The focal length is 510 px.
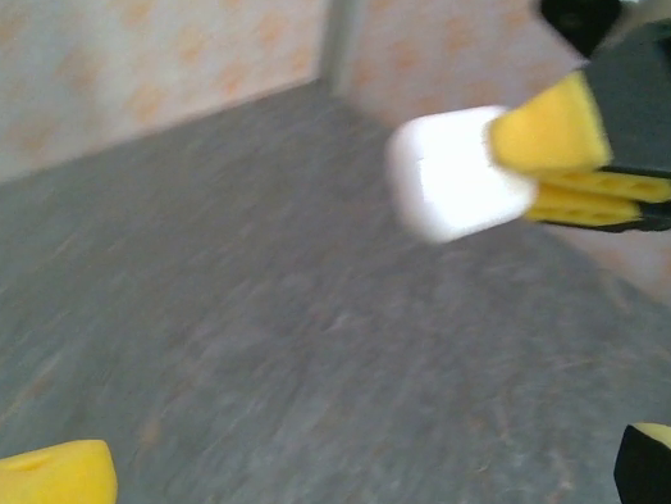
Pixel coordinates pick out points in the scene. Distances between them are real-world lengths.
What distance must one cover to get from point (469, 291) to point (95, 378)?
0.394m

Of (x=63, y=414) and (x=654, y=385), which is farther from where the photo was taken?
(x=654, y=385)

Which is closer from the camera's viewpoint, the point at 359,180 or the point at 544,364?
the point at 544,364

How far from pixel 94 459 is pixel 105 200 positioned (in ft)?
1.755

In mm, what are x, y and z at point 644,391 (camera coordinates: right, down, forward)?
(335, 151, 524)

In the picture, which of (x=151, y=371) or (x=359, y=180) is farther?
(x=359, y=180)

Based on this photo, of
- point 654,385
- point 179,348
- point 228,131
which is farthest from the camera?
point 228,131

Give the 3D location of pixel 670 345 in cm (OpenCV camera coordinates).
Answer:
(40.3, 11.3, 58.2)

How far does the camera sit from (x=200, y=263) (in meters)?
0.531

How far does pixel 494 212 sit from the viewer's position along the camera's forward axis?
0.177 meters

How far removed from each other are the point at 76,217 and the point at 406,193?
476 millimetres

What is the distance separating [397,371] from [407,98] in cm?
50.3

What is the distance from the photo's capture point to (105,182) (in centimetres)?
59.0

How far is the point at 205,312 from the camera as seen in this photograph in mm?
488

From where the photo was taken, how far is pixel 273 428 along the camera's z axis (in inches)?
16.45

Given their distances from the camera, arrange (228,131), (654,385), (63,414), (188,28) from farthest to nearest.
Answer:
(228,131) > (188,28) > (654,385) > (63,414)

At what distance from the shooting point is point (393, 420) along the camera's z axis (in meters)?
0.445

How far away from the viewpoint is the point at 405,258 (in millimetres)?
598

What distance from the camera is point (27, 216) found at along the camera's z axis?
53.2 centimetres

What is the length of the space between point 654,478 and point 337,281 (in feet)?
1.560

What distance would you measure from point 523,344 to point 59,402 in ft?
1.462

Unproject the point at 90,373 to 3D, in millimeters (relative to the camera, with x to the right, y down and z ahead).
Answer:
(-204, 102, 423)

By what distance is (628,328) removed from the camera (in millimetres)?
589
